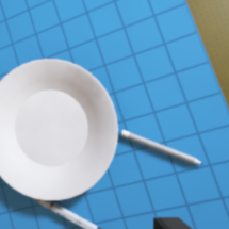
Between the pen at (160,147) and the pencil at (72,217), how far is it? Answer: 13.9 cm
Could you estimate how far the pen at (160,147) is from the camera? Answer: 39.9 cm
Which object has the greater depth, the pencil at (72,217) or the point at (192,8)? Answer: the point at (192,8)
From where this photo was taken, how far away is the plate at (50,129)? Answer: 41.6 cm
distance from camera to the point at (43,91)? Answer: 41.7 cm
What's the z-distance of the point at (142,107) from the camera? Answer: 40.9 cm
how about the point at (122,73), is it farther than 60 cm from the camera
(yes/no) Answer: no
